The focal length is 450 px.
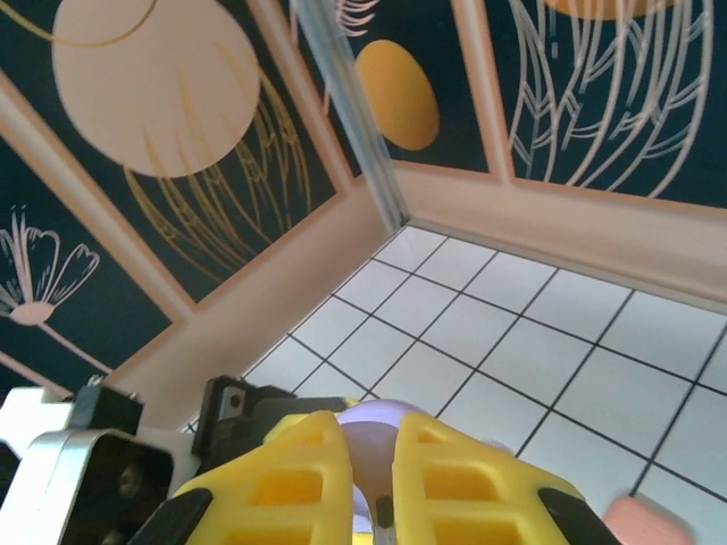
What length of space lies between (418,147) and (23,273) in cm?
58.0

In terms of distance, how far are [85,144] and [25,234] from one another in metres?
0.129

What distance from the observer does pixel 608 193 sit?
0.538 m

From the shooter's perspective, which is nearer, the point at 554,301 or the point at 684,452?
the point at 684,452

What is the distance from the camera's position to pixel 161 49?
1.864 ft

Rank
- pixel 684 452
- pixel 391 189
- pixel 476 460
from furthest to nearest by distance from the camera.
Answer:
pixel 391 189, pixel 684 452, pixel 476 460

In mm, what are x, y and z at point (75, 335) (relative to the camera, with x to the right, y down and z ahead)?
(-387, 78, 598)

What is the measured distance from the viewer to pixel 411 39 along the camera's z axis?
598 millimetres

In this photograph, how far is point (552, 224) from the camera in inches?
24.98

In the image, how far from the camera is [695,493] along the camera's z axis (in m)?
0.382

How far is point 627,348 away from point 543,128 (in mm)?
276

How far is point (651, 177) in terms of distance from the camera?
0.486 m

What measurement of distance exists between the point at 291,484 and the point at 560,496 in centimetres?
4.0

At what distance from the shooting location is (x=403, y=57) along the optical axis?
0.629m

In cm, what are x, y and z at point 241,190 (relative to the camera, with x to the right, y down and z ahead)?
(-18.8, -13.4, 69.1)

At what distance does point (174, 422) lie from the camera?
71.8 cm

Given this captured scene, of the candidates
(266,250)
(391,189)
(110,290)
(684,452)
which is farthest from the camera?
(391,189)

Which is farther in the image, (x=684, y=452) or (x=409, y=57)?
(x=409, y=57)

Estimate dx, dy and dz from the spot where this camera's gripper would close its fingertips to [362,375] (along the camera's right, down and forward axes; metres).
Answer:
(-0.002, 0.100, 0.523)

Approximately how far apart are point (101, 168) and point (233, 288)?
256 millimetres

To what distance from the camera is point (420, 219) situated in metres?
0.857

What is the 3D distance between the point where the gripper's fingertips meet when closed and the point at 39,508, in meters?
0.093

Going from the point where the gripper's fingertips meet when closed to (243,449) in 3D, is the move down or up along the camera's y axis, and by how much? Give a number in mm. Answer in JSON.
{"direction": "down", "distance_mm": 31}

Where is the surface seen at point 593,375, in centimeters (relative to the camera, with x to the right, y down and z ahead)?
(25.5, 10.9, 49.4)

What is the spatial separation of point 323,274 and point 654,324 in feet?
1.711

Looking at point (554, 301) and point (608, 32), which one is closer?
point (608, 32)

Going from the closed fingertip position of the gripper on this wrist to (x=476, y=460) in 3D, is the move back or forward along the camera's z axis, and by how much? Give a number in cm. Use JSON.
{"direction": "back", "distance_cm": 2.2}
